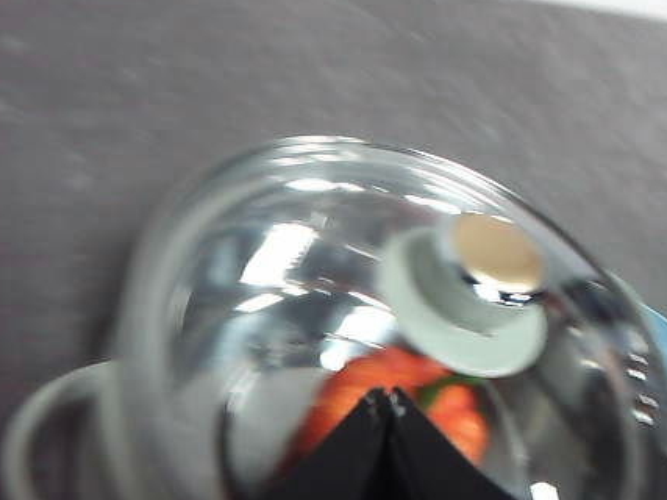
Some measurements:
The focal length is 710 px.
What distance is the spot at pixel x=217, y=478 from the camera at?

About 0.329 meters from the camera.

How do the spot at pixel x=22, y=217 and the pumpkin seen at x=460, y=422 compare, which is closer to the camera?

The pumpkin seen at x=460, y=422 is the nearer one.

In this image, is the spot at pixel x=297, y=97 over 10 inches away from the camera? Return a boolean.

true

